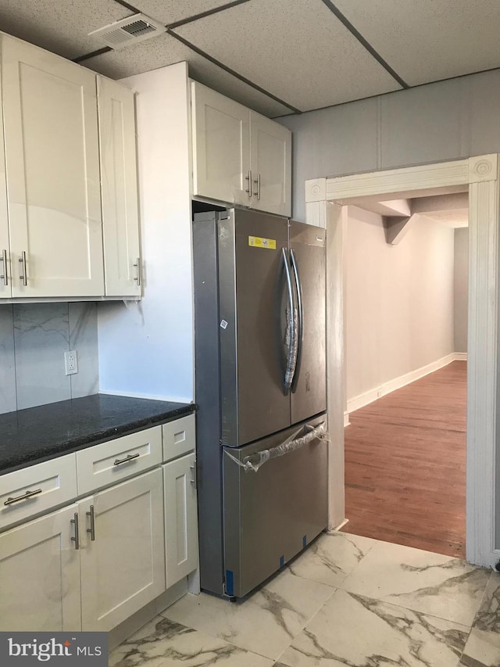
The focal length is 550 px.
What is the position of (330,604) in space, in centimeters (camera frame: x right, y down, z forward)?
(36, 120, 242)

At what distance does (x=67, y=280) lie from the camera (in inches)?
86.5

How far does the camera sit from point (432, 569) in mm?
2705

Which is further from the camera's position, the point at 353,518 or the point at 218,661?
the point at 353,518

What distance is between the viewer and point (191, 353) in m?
2.45

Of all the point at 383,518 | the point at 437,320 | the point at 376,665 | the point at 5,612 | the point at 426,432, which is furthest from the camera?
the point at 437,320

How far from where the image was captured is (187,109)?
93.8 inches

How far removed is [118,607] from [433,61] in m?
2.61

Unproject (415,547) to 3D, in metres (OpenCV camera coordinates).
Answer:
(0.89, 1.15, 2.95)

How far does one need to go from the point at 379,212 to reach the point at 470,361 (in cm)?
415

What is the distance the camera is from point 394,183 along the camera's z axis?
2.81 meters

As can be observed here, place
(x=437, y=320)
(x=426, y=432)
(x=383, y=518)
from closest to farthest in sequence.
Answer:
(x=383, y=518), (x=426, y=432), (x=437, y=320)

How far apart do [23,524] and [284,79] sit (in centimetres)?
218

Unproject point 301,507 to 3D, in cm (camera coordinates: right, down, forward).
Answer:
(27, 90, 282)

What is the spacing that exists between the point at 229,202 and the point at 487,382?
151 cm

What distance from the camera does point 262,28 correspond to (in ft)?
6.86

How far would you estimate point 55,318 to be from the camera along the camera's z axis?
2561mm

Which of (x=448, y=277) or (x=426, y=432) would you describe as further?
(x=448, y=277)

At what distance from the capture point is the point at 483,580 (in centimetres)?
258

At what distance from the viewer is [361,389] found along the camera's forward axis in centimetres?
634

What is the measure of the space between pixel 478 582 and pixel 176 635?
1.41 meters

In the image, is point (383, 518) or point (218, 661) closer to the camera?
point (218, 661)

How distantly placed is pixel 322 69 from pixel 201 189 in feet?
2.54
